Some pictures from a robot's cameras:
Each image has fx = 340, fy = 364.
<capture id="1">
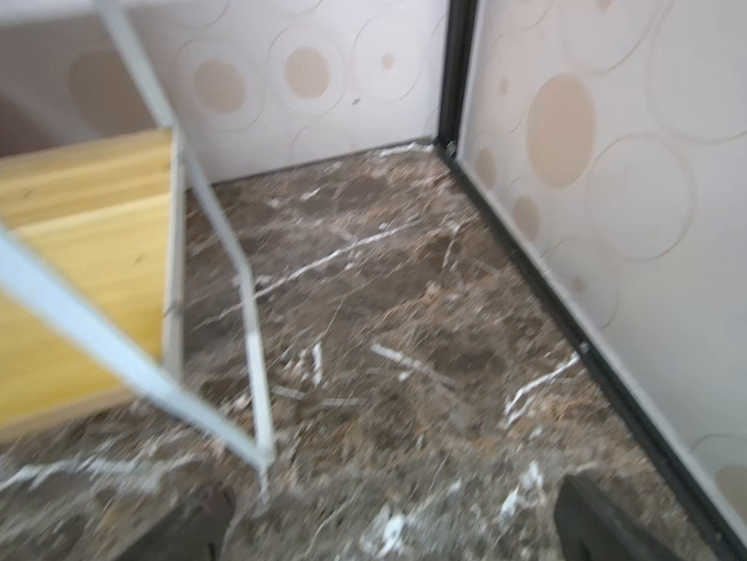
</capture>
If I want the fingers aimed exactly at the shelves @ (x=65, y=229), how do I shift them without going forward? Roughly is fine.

19cm to the left, 4cm up

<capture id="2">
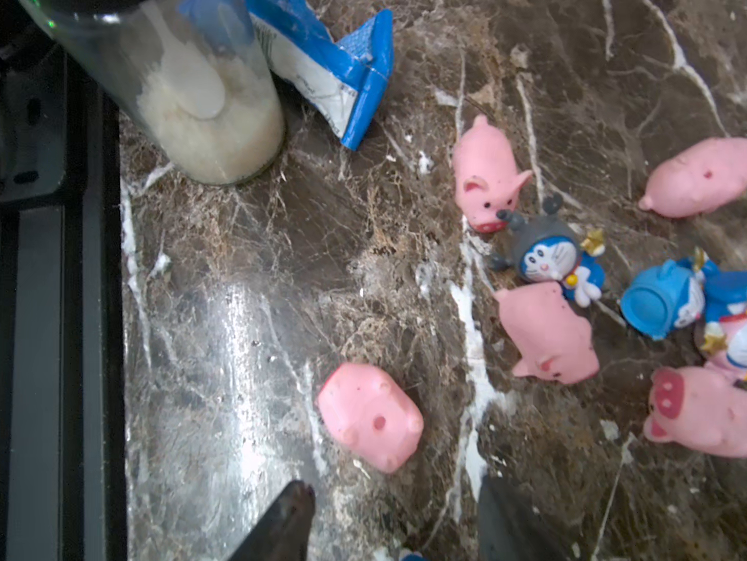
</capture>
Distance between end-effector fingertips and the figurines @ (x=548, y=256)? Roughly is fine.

11cm

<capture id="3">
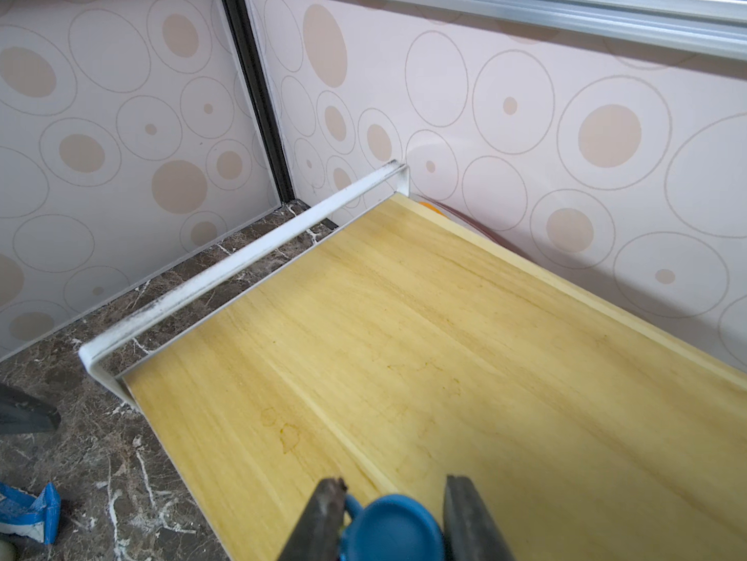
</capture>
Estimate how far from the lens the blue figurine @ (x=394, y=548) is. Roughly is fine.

8cm

